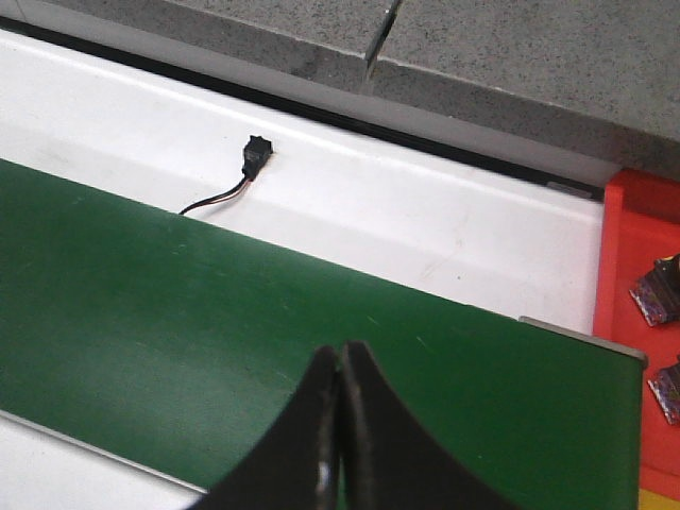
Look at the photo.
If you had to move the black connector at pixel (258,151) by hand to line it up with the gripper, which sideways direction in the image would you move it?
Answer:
right
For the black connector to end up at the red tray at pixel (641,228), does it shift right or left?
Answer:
right
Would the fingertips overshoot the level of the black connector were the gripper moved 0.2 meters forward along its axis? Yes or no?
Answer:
no
